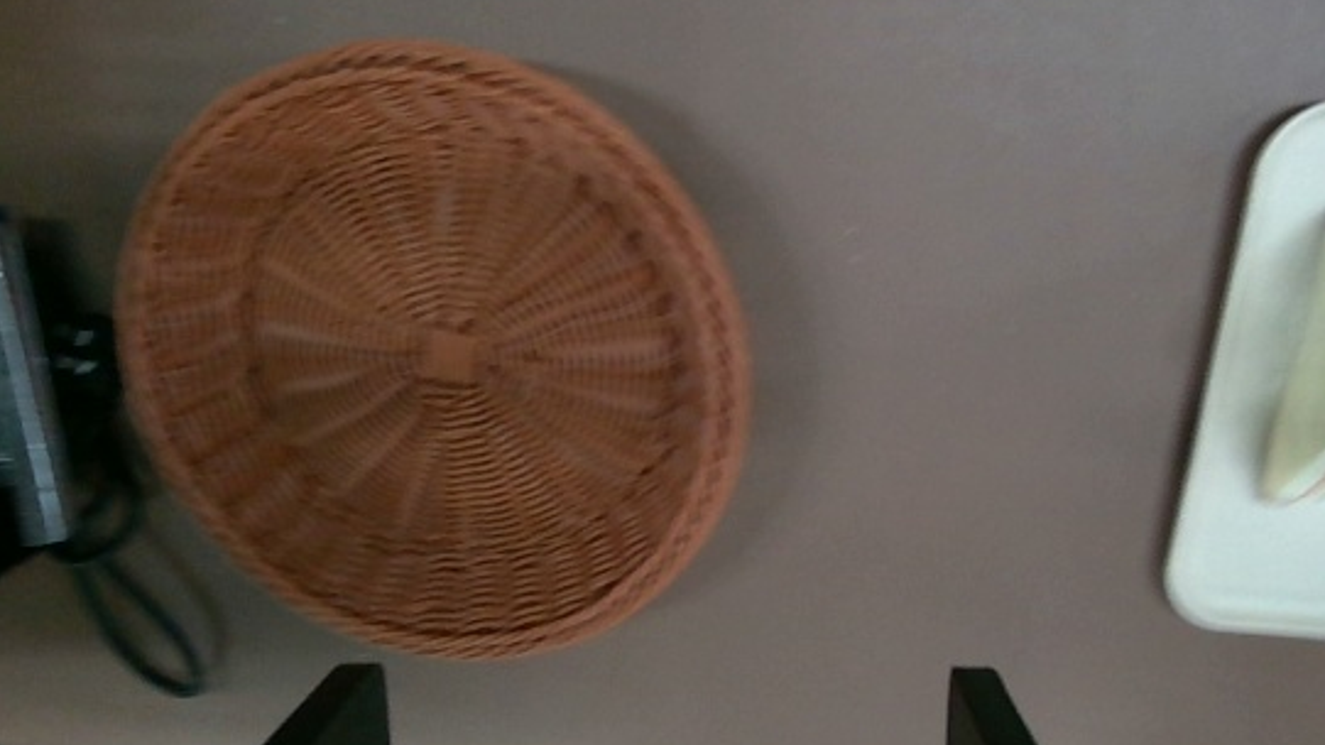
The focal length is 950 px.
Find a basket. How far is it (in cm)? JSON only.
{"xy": [432, 334], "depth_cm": 47.1}
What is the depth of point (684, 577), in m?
0.517
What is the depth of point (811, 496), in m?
0.497
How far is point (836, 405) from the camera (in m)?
0.481
